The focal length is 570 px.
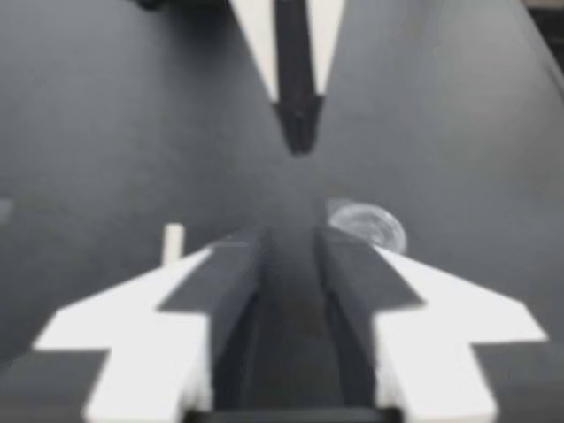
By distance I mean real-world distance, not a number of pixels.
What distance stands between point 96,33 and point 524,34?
1.229 feet

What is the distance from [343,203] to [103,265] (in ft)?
0.497

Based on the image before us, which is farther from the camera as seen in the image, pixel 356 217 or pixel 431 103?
pixel 431 103

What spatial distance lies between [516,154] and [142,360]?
397mm

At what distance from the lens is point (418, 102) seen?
43.6 centimetres

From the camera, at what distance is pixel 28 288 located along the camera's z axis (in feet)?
1.033

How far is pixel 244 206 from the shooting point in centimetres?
35.9

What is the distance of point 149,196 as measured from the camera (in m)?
0.360

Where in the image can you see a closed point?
[298, 132]

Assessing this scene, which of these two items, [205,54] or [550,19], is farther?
[550,19]

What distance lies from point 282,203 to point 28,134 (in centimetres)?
18.0

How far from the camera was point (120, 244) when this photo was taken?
13.25 inches

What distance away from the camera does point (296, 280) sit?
32.8 cm

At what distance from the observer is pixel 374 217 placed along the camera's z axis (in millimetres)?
325

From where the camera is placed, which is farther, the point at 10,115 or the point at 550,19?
the point at 550,19

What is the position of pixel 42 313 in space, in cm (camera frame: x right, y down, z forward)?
(-12.8, 5.5, 30.6)

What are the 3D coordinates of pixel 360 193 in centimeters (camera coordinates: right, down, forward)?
(5.2, -1.2, 37.3)

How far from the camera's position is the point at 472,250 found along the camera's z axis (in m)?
0.349
